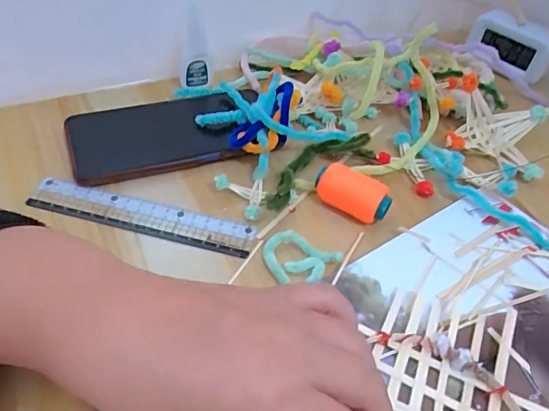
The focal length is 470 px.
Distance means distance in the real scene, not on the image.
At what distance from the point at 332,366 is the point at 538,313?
179mm

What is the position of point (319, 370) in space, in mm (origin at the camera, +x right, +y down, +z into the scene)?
(18, 67, 191)

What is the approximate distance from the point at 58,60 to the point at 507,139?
45.2cm

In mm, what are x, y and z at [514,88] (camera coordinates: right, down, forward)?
(252, -123, 491)

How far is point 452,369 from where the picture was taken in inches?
10.38

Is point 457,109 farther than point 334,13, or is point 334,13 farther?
point 334,13

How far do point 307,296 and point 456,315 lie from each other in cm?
11.8

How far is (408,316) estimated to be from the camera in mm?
283

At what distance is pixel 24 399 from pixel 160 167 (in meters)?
0.178

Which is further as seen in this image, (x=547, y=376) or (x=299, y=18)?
(x=299, y=18)

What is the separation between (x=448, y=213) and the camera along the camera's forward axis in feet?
1.151

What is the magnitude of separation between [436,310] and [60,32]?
16.09 inches

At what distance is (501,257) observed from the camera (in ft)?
1.072

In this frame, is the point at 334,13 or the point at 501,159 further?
the point at 334,13

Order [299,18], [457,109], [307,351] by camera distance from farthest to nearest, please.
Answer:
[299,18] > [457,109] > [307,351]

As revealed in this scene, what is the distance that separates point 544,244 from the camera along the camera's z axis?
13.15 inches

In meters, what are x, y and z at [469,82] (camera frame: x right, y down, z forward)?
(0.169, -0.107, 0.407)

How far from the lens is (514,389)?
26.0 centimetres

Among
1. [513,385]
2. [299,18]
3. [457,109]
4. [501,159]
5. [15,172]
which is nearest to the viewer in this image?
[513,385]

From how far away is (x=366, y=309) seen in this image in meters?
0.288

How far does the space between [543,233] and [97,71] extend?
45.8 cm

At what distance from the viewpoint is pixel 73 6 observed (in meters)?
0.399

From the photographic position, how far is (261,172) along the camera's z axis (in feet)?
1.180
